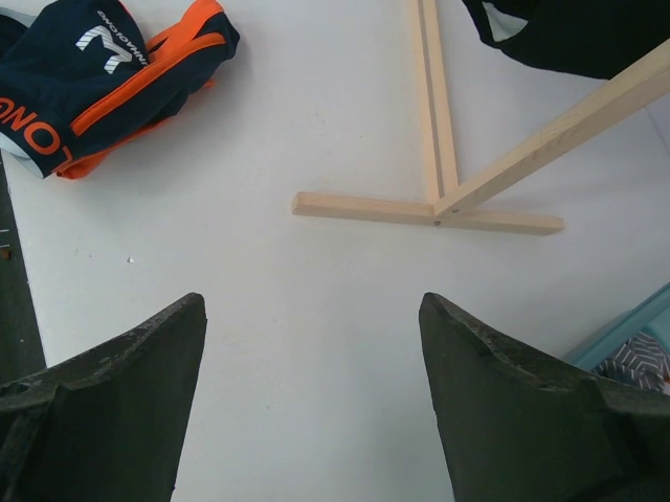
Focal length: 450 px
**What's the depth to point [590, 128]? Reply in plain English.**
Seen from the camera, point [590, 128] lies at a depth of 10.5 in.

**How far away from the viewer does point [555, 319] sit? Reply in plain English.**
Point [555, 319] has a depth from the camera of 17.7 in.

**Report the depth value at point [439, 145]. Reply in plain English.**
In this image, the depth of point [439, 145] is roughly 17.6 in.

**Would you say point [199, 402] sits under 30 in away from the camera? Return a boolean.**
true

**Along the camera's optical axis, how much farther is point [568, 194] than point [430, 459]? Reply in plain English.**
Along the optical axis, point [568, 194] lies beyond point [430, 459] by 5.0 in.

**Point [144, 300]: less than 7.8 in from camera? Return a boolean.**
false

